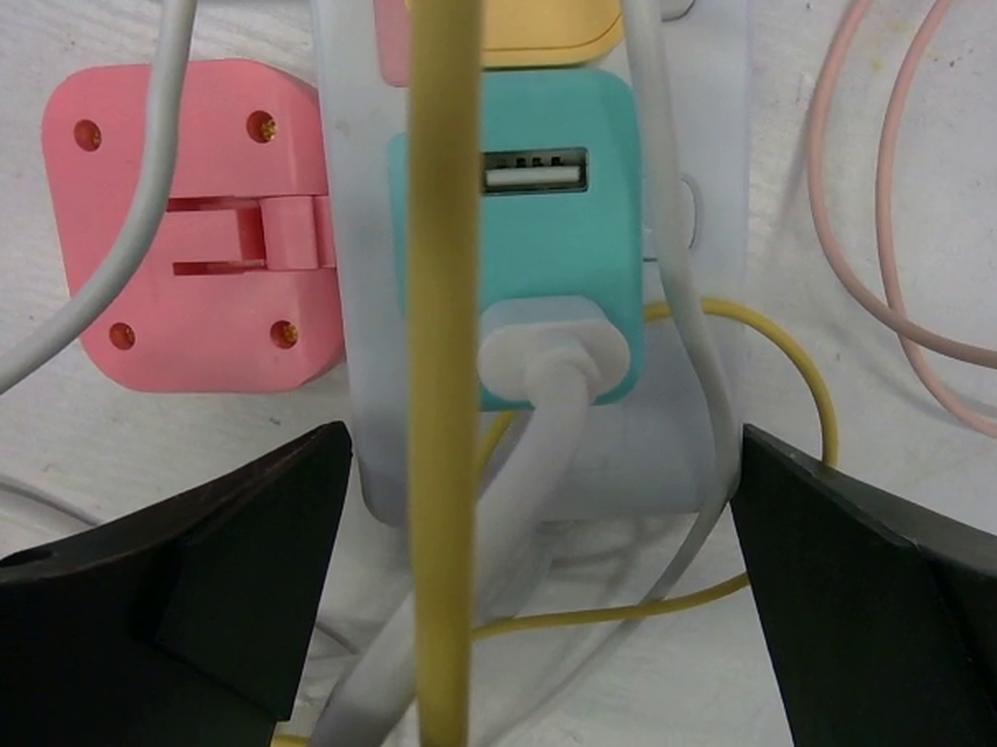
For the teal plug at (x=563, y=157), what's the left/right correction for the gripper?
right 0.2 inches
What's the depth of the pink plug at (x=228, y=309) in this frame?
5.2 inches
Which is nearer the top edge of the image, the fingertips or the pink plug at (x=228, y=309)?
the pink plug at (x=228, y=309)
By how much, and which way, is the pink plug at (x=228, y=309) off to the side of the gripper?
left 2.5 inches
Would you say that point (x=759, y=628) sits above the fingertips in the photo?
no
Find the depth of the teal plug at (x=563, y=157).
3.8 inches
